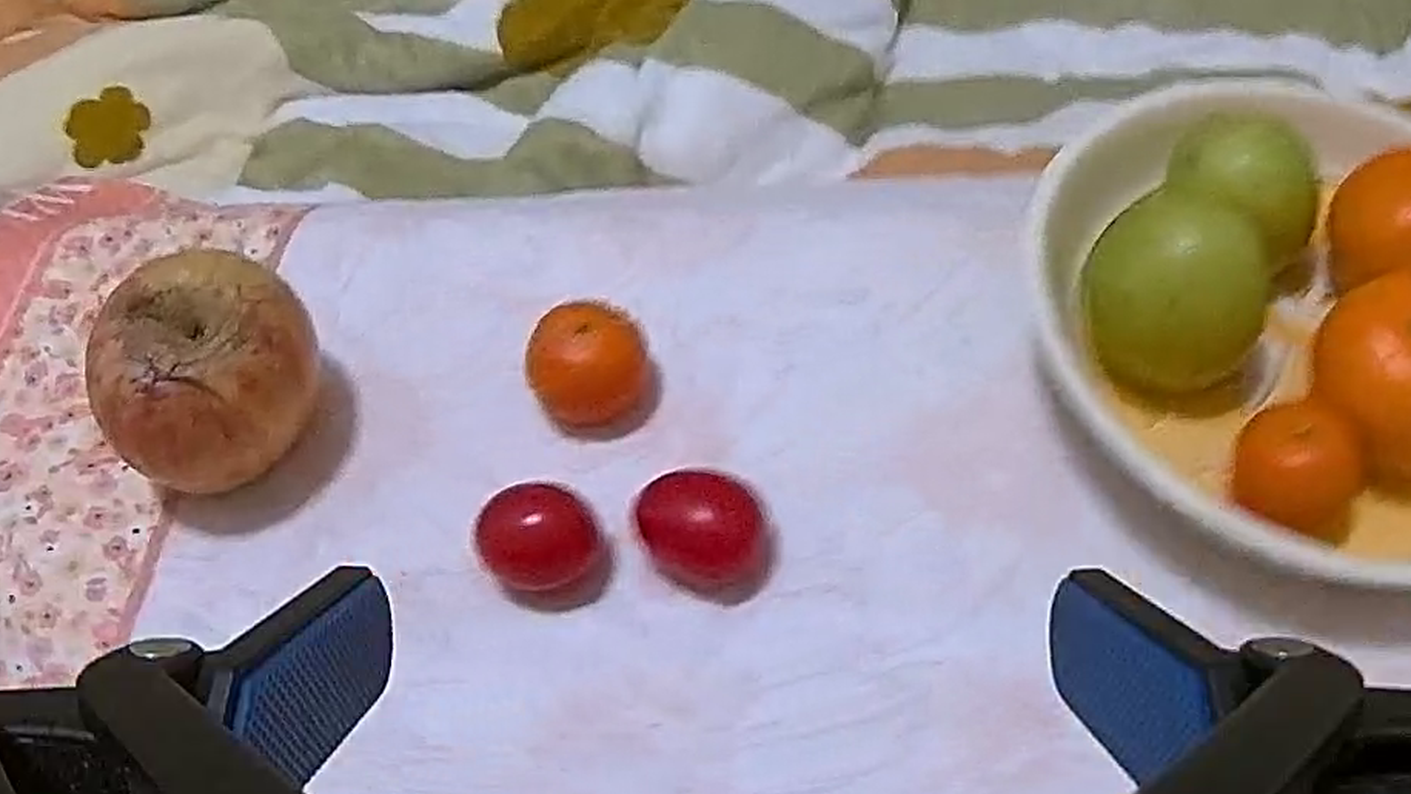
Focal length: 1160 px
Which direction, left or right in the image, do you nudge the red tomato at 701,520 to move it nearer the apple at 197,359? left
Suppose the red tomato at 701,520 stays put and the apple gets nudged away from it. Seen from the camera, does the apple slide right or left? left
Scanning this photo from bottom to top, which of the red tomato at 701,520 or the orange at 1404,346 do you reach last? the orange
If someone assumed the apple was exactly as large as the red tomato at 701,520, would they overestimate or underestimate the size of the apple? underestimate
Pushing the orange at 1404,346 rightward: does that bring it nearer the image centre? no
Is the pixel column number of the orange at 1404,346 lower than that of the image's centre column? no
